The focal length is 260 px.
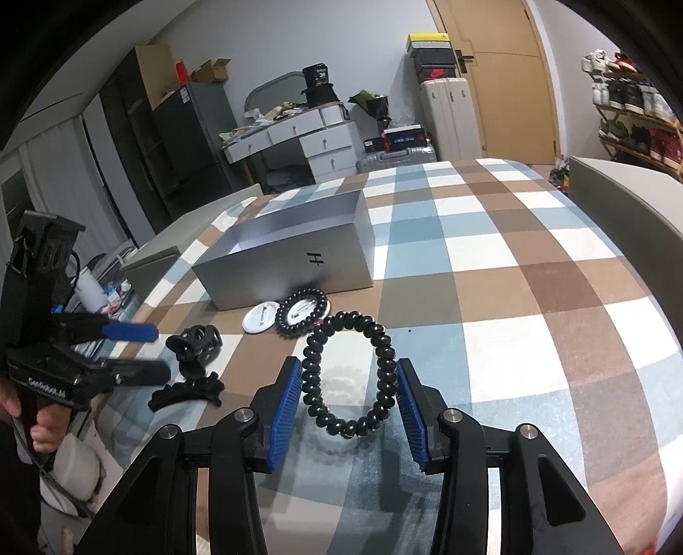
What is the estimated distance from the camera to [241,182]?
1909 millimetres

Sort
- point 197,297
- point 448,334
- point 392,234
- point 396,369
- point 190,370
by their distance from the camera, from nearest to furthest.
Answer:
point 396,369 < point 448,334 < point 190,370 < point 392,234 < point 197,297

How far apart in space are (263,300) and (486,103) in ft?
7.432

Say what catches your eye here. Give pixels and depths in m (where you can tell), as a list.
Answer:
- black spiral hair tie (346, 376)
- checked cover (512, 299): 0.175 m

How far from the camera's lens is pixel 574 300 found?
0.495ft

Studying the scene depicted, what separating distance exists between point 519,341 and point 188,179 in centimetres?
246.8

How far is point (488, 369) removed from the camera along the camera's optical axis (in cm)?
14.1

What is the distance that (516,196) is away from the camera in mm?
309

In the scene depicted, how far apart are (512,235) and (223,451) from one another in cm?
29.9

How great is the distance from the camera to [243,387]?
0.184m

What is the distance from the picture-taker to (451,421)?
0.232 ft

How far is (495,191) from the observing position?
340 millimetres

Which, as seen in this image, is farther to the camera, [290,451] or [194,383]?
[194,383]

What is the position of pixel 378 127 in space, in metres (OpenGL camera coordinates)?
(0.228, 1.263, -1.677)

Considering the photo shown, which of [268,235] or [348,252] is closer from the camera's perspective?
[348,252]

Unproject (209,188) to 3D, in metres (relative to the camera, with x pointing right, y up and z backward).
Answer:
(-1.157, 0.901, -1.840)

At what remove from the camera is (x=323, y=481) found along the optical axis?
4.56 inches

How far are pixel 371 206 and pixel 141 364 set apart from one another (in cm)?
37.3
